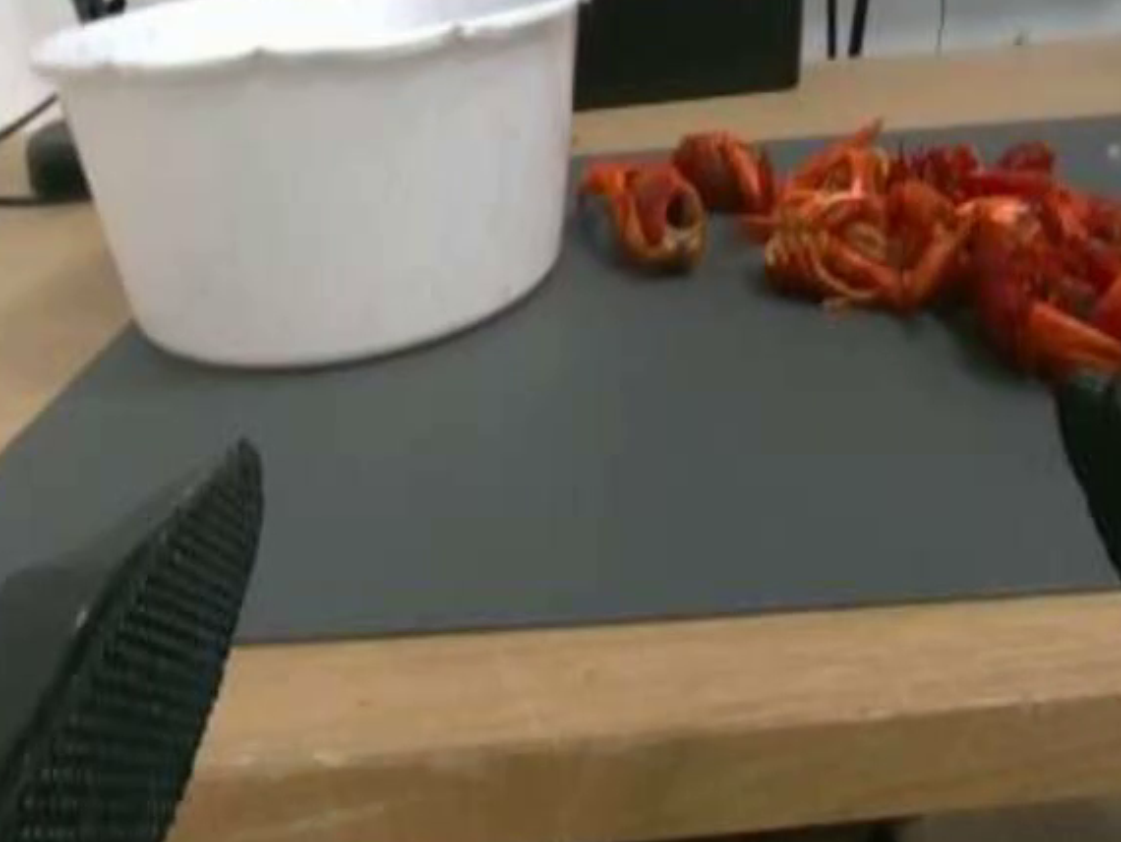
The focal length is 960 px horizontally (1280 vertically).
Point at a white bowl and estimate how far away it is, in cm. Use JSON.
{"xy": [327, 164], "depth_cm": 31.6}
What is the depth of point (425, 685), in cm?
20.8
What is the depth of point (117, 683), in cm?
8.5
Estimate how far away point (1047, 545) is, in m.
0.230
